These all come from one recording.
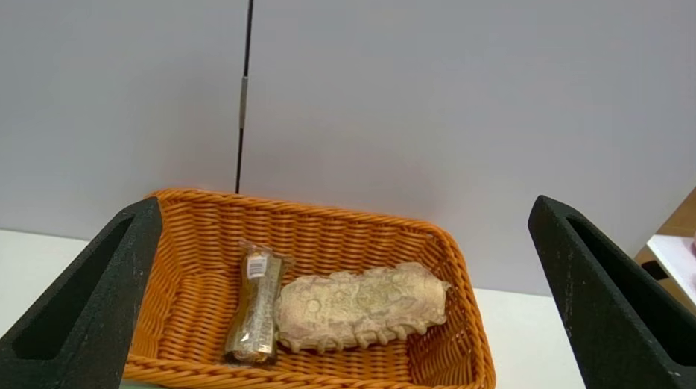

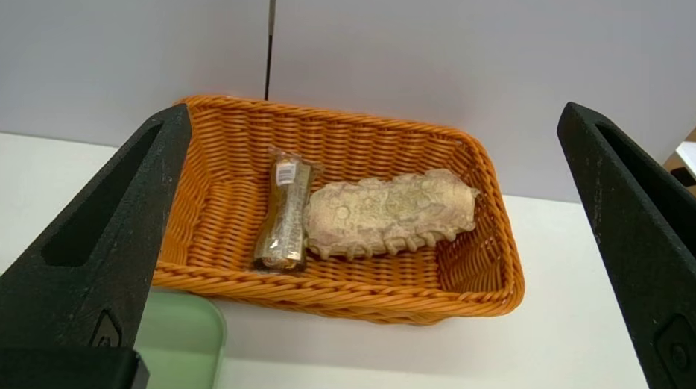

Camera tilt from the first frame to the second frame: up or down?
down
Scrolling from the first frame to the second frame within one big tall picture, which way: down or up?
down
